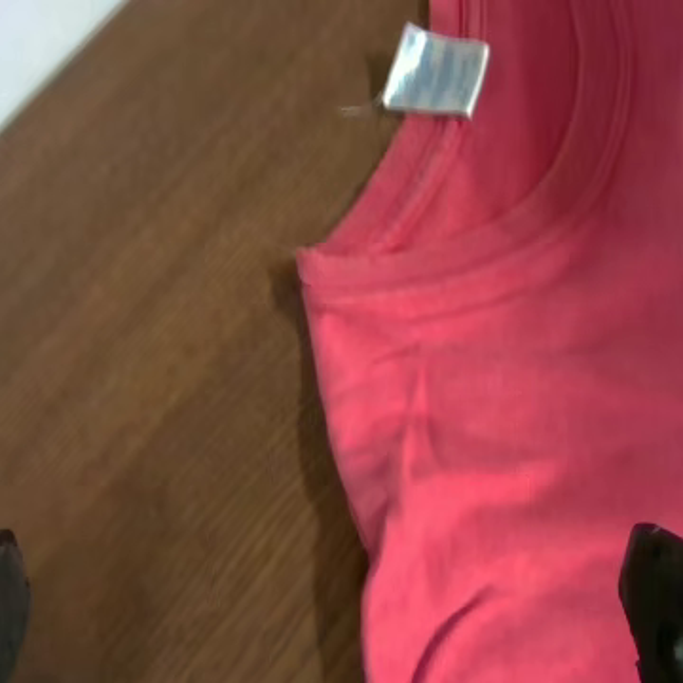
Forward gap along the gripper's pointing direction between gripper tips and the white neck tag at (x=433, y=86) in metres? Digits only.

0.201

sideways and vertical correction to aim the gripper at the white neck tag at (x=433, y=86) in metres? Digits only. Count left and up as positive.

-0.043, +0.056

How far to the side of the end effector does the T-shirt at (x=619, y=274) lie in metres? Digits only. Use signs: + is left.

-0.105

